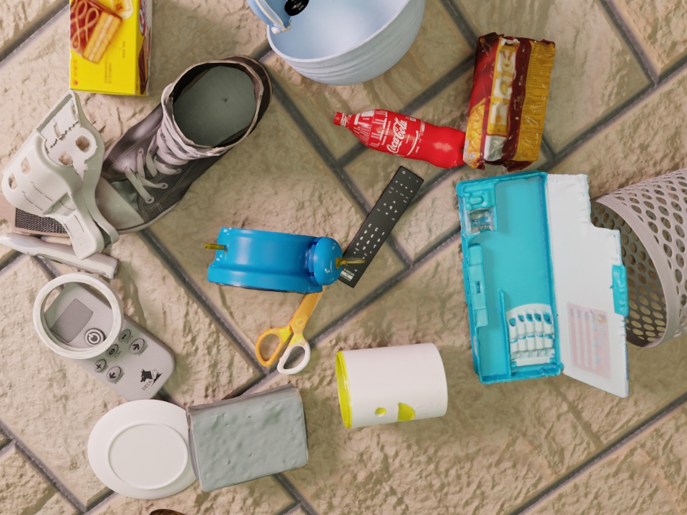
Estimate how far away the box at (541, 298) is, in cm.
69.1
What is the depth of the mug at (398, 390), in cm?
71.1
